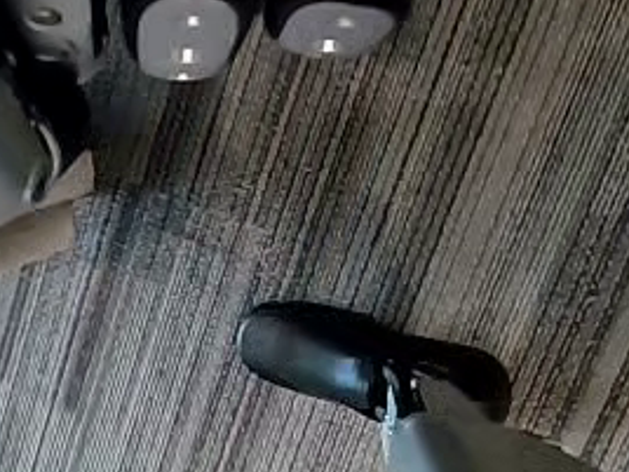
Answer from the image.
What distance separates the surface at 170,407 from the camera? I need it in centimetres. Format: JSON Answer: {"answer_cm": 62.3}
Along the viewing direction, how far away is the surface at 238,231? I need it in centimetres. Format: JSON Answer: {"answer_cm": 59.0}
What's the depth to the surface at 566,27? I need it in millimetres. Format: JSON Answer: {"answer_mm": 554}
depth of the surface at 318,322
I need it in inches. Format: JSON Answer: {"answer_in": 22.5}
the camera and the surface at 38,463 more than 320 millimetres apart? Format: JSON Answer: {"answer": true}
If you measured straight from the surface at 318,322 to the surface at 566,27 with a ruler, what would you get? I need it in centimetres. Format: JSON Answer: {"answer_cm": 27.8}
